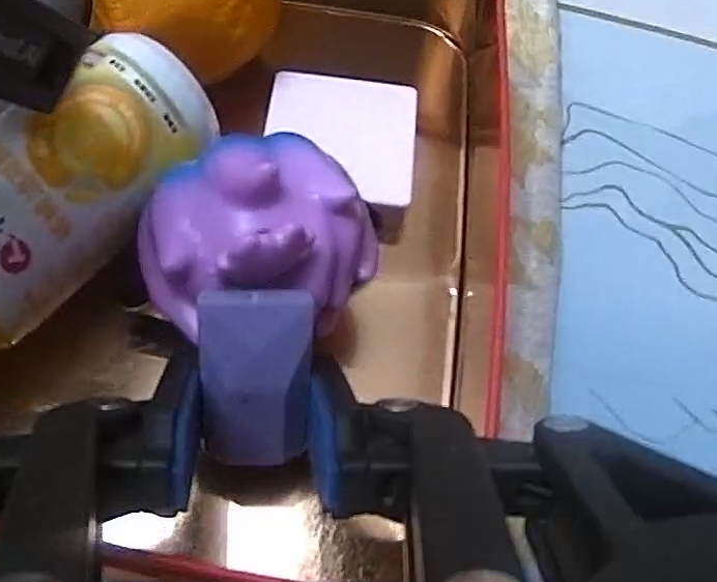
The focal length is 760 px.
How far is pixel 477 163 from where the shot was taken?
0.201 metres

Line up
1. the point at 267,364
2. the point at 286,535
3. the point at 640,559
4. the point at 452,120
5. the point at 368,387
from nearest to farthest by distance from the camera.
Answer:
the point at 640,559
the point at 267,364
the point at 286,535
the point at 368,387
the point at 452,120

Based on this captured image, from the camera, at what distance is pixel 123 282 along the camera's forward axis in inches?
7.64

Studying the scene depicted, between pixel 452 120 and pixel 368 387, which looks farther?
pixel 452 120

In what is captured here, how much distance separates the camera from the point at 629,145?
25.0 centimetres

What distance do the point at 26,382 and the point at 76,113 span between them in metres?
0.071

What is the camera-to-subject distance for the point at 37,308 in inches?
6.34

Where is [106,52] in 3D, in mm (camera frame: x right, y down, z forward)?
(-60, -57, 172)

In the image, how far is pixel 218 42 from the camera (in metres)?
0.199

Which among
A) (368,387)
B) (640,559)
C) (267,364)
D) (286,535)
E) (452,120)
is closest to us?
(640,559)

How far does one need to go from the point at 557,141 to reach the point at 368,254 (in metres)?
0.116

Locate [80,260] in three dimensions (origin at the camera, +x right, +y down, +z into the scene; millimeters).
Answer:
(-62, -6, 165)

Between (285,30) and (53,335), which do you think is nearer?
(53,335)

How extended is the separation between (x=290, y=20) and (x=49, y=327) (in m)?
0.125

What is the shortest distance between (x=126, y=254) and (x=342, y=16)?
0.110m

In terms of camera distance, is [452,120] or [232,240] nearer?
[232,240]

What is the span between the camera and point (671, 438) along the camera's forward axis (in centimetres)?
20.6

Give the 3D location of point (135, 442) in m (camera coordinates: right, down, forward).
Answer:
(-0.029, 0.021, 0.098)

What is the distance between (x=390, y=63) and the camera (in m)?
0.239

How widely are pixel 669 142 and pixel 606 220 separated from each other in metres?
0.046

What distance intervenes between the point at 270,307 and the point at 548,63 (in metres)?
0.171

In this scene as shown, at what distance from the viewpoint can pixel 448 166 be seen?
226 mm

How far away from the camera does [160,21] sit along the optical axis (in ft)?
0.620
